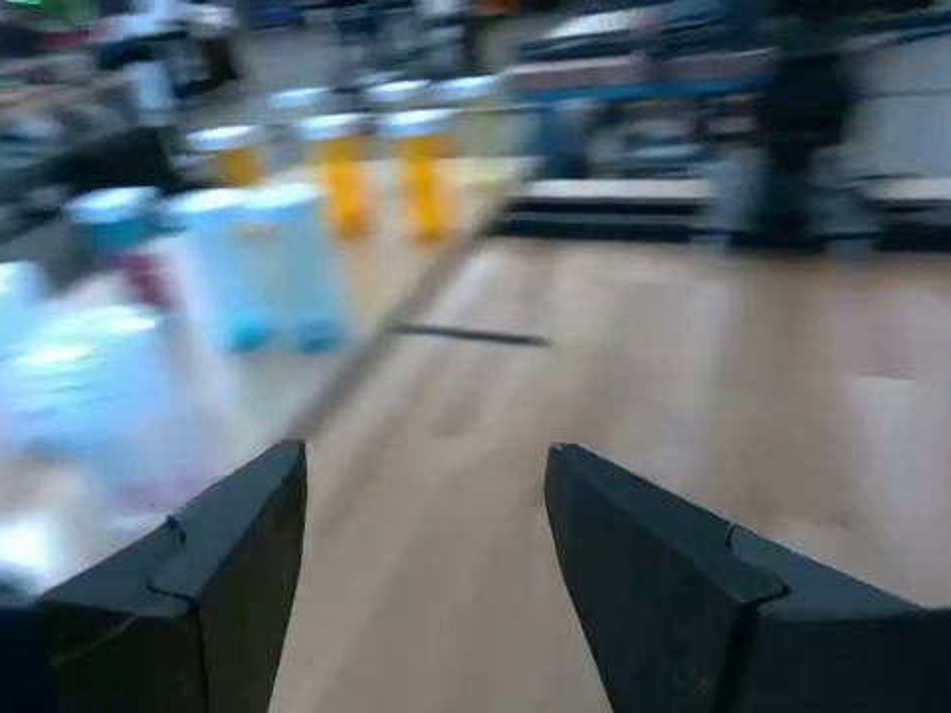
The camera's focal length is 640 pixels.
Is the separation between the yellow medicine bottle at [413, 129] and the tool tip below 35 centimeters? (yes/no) Yes
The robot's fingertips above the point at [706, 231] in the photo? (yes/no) No
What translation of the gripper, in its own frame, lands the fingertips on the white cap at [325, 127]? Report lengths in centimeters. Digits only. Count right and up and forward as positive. -3.9, +5.6, +24.8
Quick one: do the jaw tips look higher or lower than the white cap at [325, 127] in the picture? Lower
